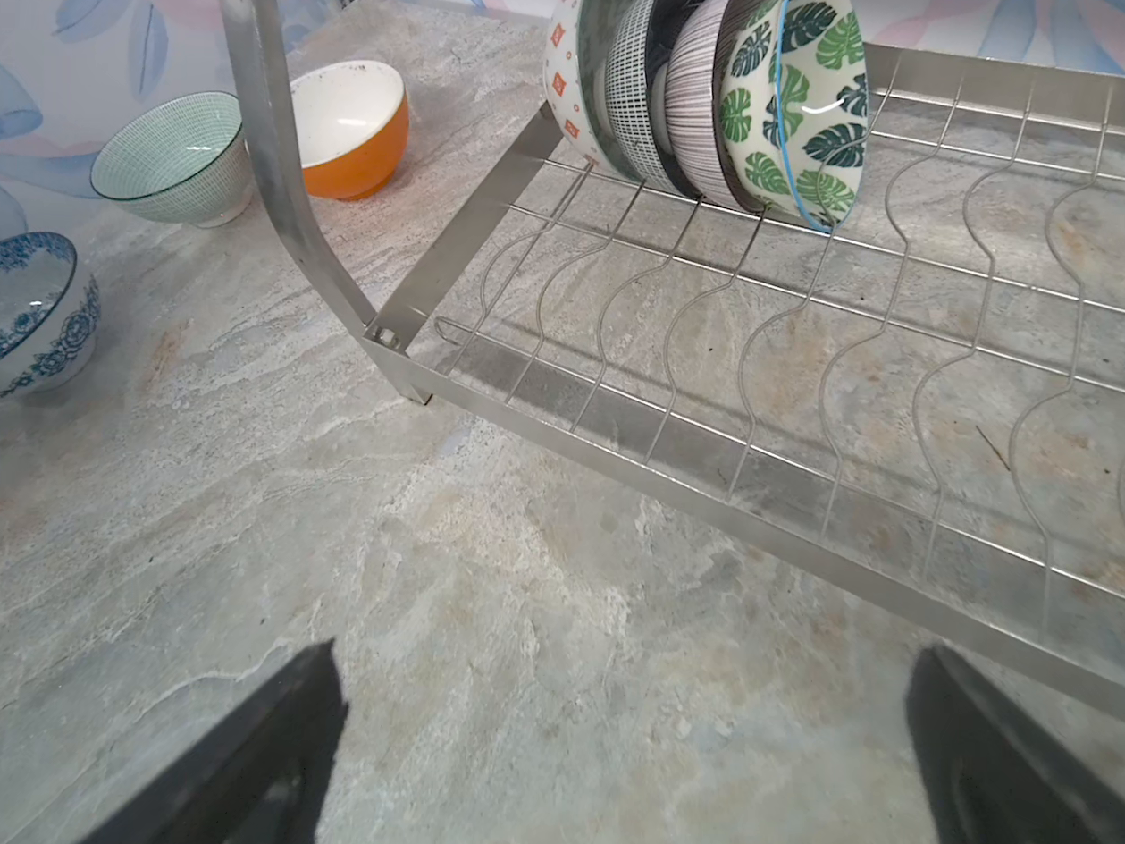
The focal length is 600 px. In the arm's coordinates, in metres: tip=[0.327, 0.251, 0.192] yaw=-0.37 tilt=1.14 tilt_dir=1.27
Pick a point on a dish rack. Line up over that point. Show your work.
Dish rack: at (986, 400)
Going straight down, the gripper lands at: (687, 772)
Error right in the image: about 0.159 m
Error up in the image: about 0.139 m
Image right, in the arm's axes = (cos(yaw), sin(yaw)) = (cos(-0.37), sin(-0.37)) = (0.932, -0.362)
Image up, in the arm's axes = (-sin(yaw), cos(yaw)) = (0.362, 0.932)
Move = error right * image right + error up * image up = 0.159 * (0.932, -0.362) + 0.139 * (0.362, 0.932) = (0.199, 0.072) m
Goal = tip + move = (0.327, 0.251) + (0.199, 0.072) = (0.526, 0.323) m
Length of the move = sqrt(0.199^2 + 0.072^2) = 0.212 m
Lined up to begin with (within 0.02 m)? 0.212 >= 0.02, so no
